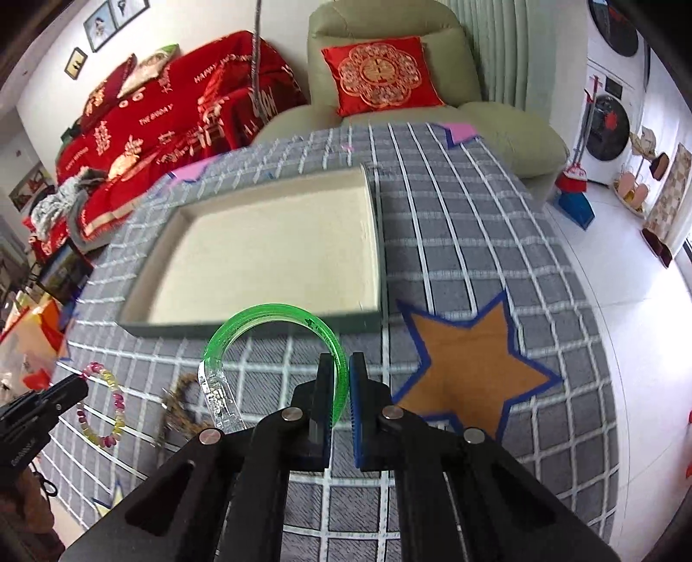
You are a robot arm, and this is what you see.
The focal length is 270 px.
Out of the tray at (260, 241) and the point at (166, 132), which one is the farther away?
the point at (166, 132)
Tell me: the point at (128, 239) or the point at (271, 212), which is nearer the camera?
the point at (271, 212)
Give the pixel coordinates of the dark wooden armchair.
dark wooden armchair not found
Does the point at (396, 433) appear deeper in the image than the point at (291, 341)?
no
